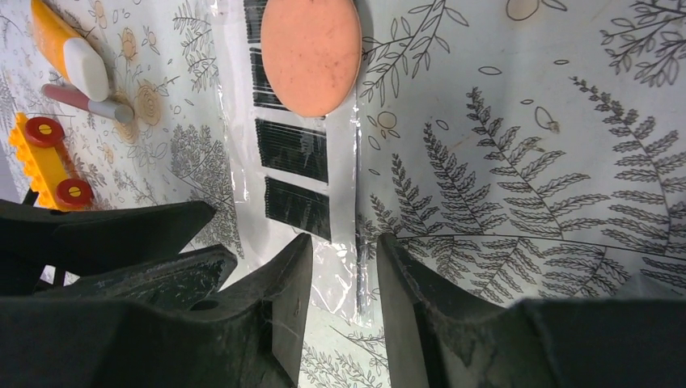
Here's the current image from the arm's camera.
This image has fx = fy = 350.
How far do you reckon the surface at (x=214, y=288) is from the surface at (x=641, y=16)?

18.6 cm

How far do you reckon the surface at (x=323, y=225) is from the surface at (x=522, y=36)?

11.0 cm

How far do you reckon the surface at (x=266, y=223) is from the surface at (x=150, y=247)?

7.8 cm

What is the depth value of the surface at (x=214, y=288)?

17.1 cm

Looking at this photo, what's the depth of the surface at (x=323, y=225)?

16.8 cm

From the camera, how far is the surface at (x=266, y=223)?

19.0 cm

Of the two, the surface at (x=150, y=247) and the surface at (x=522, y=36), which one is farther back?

the surface at (x=150, y=247)

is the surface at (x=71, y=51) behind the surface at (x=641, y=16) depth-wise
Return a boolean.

true

